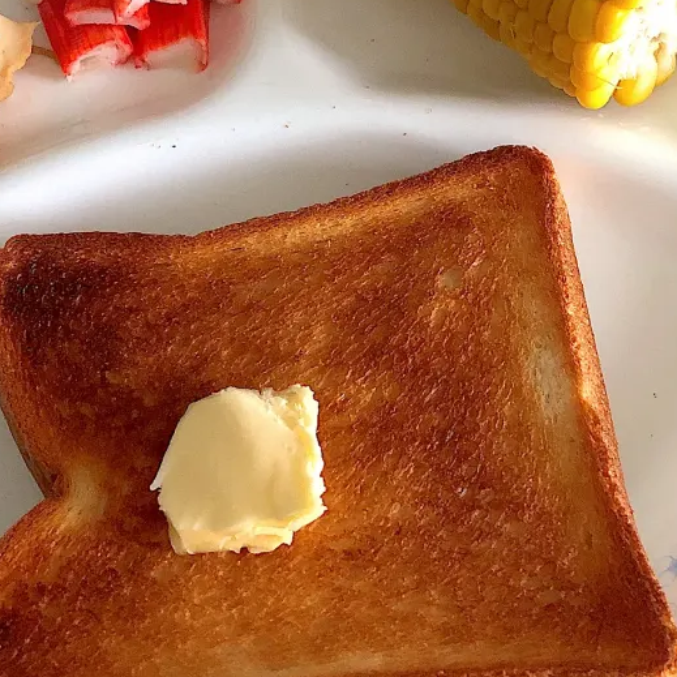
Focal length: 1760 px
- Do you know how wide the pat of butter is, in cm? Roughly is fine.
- 3 centimeters
